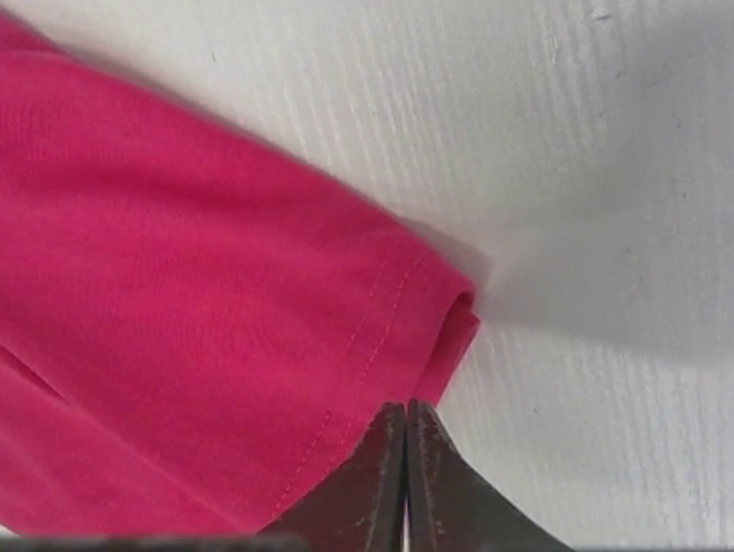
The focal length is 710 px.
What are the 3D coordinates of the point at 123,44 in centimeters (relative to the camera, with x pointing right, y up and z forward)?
(-6.1, 5.8, 18.6)

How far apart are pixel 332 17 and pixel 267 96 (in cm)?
2.6

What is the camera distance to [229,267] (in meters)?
0.186

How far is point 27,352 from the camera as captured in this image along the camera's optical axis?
0.227 m

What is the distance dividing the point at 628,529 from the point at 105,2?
0.186m

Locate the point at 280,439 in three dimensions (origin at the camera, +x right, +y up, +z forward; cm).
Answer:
(-2.4, -4.6, 19.5)

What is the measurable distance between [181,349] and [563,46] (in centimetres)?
13.0

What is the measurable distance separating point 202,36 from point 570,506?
0.487 ft

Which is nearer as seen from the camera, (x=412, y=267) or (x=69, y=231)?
(x=412, y=267)

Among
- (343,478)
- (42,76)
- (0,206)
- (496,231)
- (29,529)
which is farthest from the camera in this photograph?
(29,529)

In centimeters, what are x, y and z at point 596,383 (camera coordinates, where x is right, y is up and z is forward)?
(5.4, -2.5, 16.1)

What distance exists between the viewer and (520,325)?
16.4 centimetres

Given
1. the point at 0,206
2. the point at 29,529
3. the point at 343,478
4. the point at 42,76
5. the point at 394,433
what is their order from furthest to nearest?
the point at 29,529 > the point at 0,206 > the point at 42,76 > the point at 394,433 > the point at 343,478

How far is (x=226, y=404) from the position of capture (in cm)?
20.0

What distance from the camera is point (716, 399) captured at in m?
0.149

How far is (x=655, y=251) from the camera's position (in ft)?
0.471

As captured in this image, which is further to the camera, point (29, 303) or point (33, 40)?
point (29, 303)

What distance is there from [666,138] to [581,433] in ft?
0.240

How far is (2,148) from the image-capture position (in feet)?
0.686

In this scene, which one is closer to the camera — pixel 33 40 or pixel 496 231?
pixel 496 231

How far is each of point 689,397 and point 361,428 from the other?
80 millimetres

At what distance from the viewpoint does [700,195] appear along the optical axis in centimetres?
13.6

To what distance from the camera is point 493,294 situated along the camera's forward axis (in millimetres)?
165
